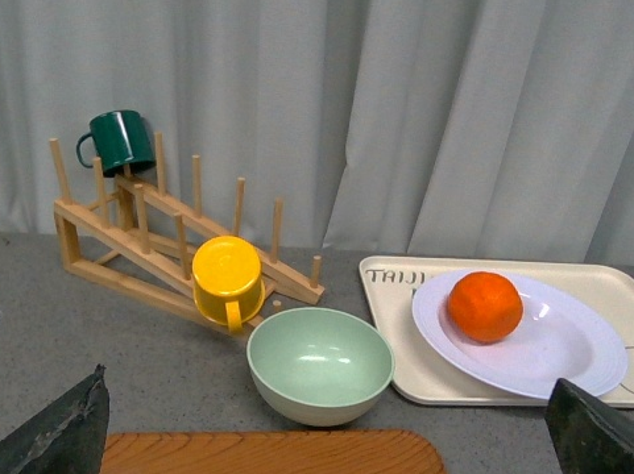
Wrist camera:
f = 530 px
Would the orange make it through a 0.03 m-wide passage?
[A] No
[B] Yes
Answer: [A] No
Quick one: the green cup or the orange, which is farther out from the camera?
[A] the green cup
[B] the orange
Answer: [A] the green cup
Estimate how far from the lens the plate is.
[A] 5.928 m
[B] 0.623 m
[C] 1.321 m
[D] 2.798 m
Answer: [B] 0.623 m
